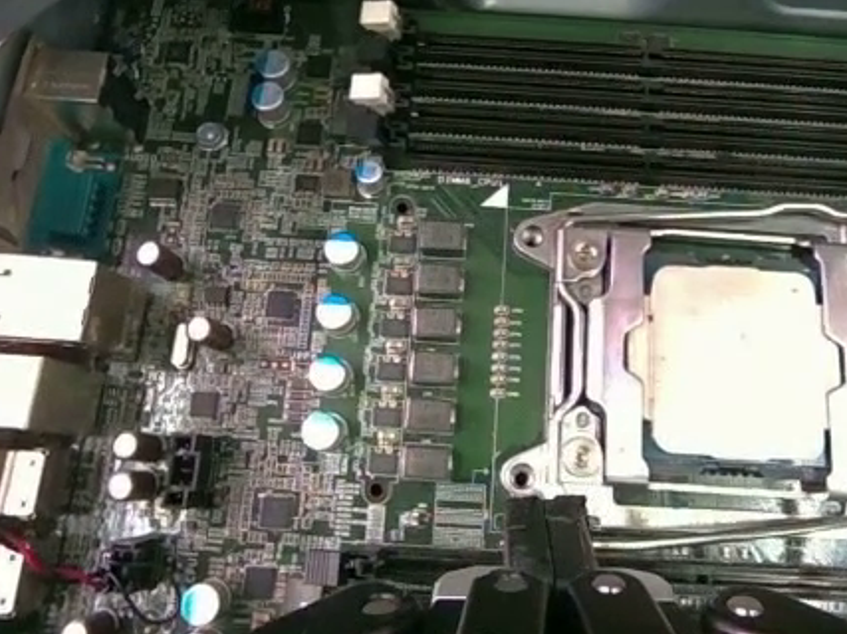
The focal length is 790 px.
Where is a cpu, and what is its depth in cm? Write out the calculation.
Location: (734, 369)
Opposite edges: (629, 359), (839, 366)
Size in pixels = √((839 - 629)² + (366 - 359)²) = 210 px
Actual size ≈ 4.9 cm
Depth = focal length × actual size / size in pixels = 790 × 4.9 / 210 = 18.4 cm
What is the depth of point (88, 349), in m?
0.164
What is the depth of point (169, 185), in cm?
19.6
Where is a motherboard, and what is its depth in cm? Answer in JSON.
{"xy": [260, 333], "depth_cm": 18.7}
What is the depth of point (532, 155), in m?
0.200
